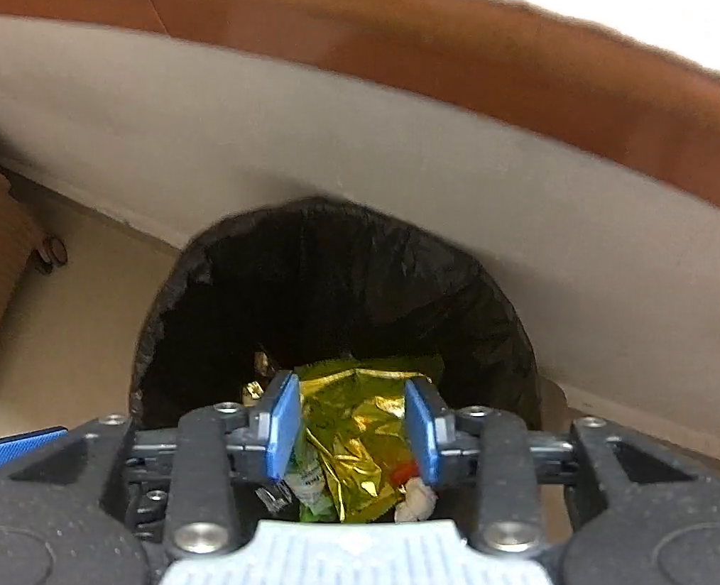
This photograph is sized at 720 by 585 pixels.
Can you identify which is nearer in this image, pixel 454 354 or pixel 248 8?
pixel 248 8

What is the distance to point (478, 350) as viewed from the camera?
1.244 ft

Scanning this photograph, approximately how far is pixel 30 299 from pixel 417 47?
36.10 inches

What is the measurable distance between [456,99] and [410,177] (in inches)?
4.74

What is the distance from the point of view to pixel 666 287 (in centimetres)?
26.7

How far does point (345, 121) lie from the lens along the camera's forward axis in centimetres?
25.5

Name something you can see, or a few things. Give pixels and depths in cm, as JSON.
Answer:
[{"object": "black liner", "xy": [194, 303], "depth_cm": 36.5}, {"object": "crumpled gold-green foil wrapper", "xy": [357, 431], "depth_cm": 44.5}, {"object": "brown ledge", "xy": [435, 40], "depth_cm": 12.4}]

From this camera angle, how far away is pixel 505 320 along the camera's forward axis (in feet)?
1.068

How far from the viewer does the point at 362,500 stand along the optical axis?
1.358 feet

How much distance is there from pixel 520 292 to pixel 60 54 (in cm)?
37.6

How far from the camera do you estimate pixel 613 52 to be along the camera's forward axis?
0.333ft

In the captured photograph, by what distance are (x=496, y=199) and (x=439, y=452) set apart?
19.3 centimetres

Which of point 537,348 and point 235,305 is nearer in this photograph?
point 235,305

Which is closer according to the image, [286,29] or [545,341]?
[286,29]

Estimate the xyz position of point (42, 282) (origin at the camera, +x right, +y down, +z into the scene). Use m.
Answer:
(-0.566, -0.009, 0.824)

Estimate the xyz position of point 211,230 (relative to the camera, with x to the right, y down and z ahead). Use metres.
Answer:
(-0.102, -0.042, 0.355)

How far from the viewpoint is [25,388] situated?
30.53 inches

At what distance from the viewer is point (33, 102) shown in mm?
430
